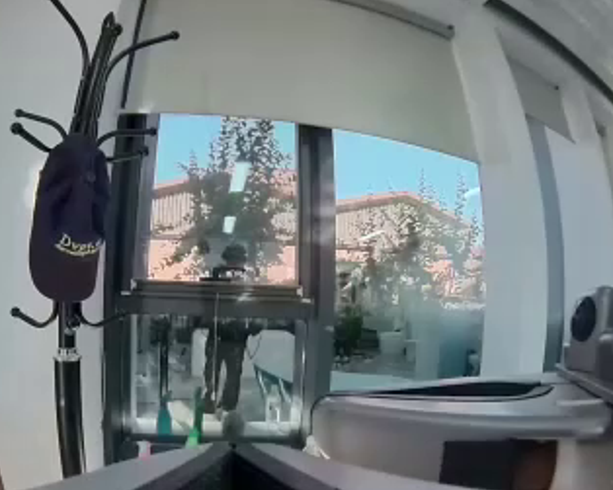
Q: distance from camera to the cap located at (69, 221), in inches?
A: 13.7 in
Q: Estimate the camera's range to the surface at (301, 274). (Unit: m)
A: 1.071 m
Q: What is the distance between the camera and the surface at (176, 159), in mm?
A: 1020 mm
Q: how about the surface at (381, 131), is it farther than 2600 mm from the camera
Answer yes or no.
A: No
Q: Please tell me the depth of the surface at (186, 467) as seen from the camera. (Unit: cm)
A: 6.9 cm
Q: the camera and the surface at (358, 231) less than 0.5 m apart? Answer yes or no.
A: No
